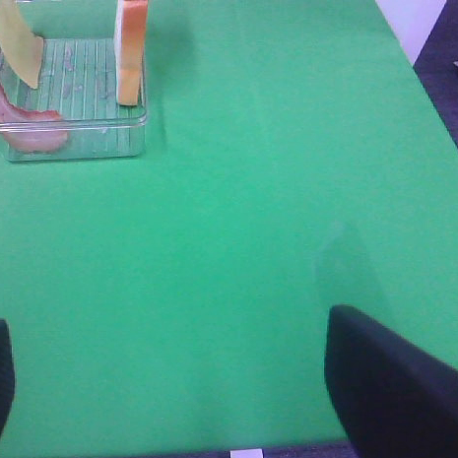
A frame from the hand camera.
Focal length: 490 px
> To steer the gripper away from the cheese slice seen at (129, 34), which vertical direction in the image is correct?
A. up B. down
B
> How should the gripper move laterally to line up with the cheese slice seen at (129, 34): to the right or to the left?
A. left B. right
A
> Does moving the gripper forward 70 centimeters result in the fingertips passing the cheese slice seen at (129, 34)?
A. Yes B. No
A
